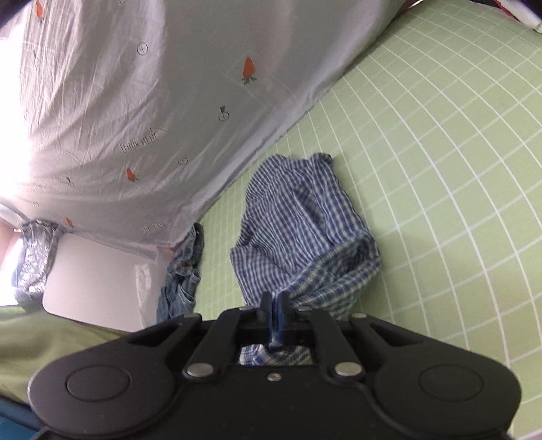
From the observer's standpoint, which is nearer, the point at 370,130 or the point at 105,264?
the point at 370,130

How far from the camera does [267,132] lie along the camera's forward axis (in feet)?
1.953

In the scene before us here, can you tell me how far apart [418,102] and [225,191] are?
23.58 inches

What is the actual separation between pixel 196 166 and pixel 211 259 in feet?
0.899

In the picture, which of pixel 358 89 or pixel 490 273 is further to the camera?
pixel 358 89

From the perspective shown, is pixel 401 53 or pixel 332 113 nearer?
pixel 401 53

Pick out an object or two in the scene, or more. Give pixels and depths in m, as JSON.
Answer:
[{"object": "sheet", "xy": [440, 152], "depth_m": 0.246}, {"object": "shirt", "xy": [305, 223], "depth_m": 0.372}, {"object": "denim garment", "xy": [183, 270], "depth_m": 0.723}, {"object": "quilt", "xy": [135, 101], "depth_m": 0.433}]

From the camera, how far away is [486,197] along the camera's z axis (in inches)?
7.48

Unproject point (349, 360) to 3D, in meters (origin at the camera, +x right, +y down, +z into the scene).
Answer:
(0.019, 0.033, 0.060)

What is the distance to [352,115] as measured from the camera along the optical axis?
0.390 m

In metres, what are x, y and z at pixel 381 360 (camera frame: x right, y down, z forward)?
(0.029, 0.035, 0.060)

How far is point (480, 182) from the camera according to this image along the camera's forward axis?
0.198m

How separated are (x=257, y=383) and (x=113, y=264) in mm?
1128

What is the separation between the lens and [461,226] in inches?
8.27

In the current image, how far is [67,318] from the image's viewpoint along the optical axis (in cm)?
70.9

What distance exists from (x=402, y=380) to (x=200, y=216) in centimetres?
88.8

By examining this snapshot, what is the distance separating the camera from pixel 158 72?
0.381m

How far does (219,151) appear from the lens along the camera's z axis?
0.654 meters
